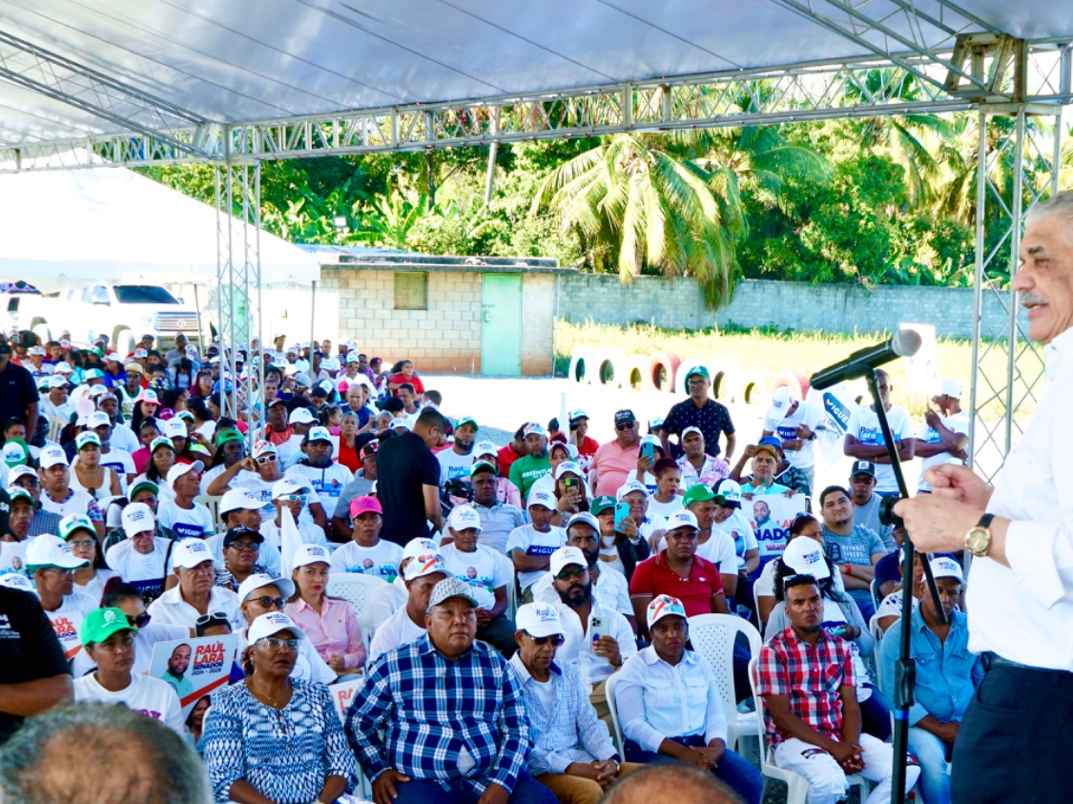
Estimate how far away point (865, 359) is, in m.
2.879
